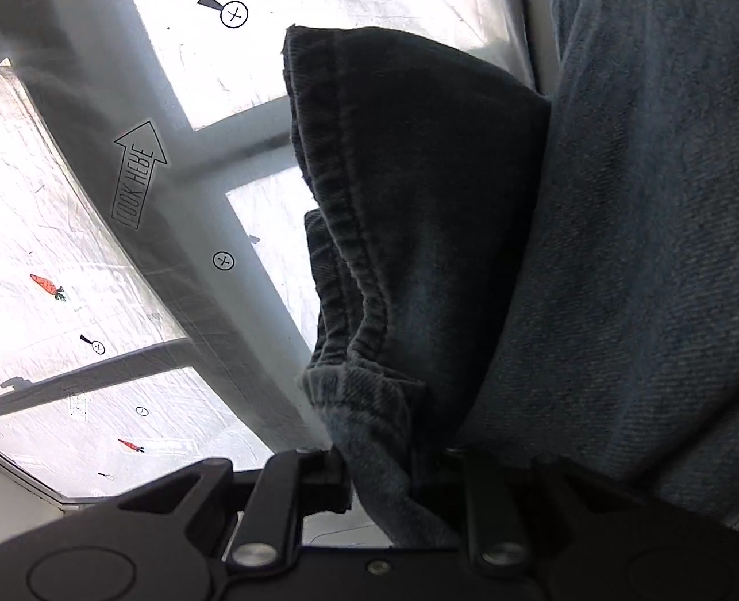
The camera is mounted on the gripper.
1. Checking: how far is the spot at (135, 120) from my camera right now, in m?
0.381 m.
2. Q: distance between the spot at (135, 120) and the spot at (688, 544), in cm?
50.6 cm.
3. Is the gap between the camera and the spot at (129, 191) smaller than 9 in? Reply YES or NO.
NO.
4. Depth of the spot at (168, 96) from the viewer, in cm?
37.2 cm.
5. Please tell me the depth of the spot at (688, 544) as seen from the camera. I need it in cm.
4.5 cm.
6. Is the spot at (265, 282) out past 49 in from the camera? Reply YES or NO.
NO.
